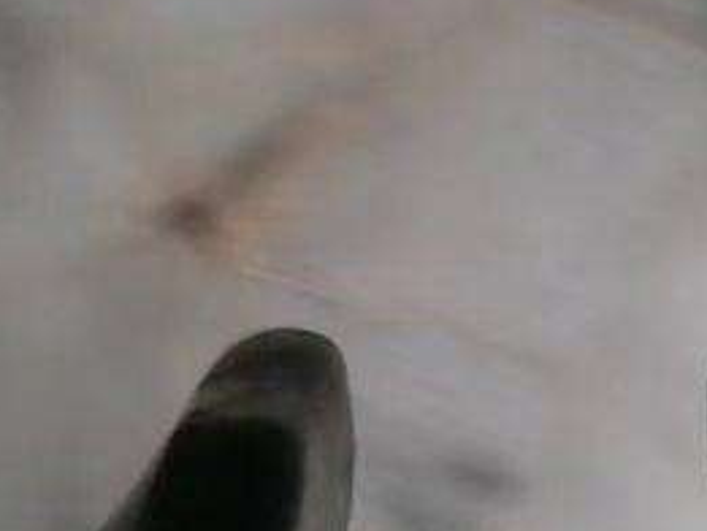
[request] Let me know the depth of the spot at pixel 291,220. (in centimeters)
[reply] 72.9 cm
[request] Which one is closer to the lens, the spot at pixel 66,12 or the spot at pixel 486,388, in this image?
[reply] the spot at pixel 486,388
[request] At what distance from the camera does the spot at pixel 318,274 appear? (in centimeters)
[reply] 71.0 cm
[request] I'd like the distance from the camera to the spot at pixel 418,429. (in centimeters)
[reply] 66.4 cm
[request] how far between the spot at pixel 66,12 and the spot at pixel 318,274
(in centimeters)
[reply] 28.4 cm
